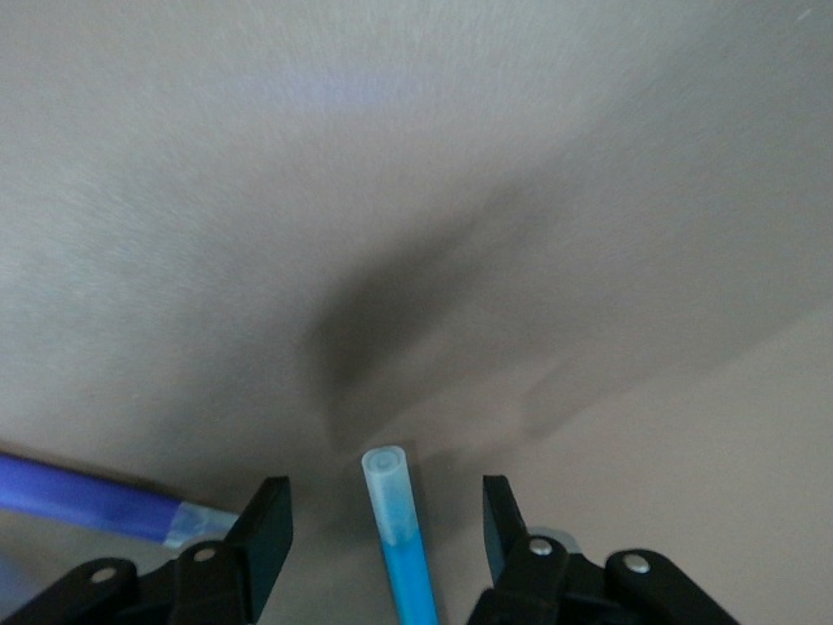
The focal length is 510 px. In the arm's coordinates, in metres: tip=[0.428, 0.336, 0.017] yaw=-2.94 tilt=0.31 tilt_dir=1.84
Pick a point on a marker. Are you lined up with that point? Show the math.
Marker: pixel (401, 539)
Where the gripper would land: (387, 475)
Offset right in the image ~ 0.004 m
Offset up in the image ~ -0.028 m
Image right, in the arm's axes = (cos(yaw), sin(yaw)) = (cos(-2.94), sin(-2.94)) = (-0.980, -0.200)
Image up, in the arm's axes = (-sin(yaw), cos(yaw)) = (0.200, -0.980)
Move = offset right * image right + offset up * image up = 0.004 * (-0.980, -0.200) + (-0.028) * (0.200, -0.980) = (-0.010, 0.027) m
New position = tip + move = (0.428, 0.336) + (-0.010, 0.027) = (0.418, 0.363) m
Length of the move = sqrt((-0.010)**2 + 0.027**2) = 0.029 m
Lined up (within 0.02 m)? 0.029 >= 0.02, so no
